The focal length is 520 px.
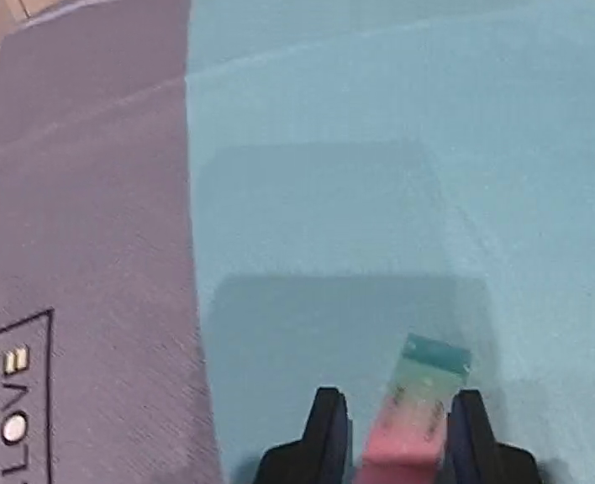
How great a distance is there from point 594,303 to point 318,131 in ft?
0.420

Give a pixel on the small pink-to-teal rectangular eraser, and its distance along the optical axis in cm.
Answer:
[413,442], 12.5 cm

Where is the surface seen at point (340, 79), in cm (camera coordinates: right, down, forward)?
(1.8, -7.5, 23.0)

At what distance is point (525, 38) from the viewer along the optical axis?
0.762ft

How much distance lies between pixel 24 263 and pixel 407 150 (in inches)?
6.63

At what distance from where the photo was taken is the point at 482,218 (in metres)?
0.174

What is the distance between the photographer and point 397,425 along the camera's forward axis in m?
0.128

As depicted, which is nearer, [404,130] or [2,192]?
[404,130]

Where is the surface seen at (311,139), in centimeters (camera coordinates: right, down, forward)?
(0.5, -4.2, 21.0)

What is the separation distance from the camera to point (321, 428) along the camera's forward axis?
0.101 meters

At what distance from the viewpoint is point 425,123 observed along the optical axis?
20.5 cm

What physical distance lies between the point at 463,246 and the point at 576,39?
0.500 ft

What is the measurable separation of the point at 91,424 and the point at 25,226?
0.106m

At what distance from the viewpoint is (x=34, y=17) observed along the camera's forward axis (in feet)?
1.198

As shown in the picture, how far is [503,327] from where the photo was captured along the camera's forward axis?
0.149m

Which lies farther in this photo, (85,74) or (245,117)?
(85,74)

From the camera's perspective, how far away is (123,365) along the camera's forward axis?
0.166m

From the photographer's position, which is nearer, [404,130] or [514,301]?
[514,301]
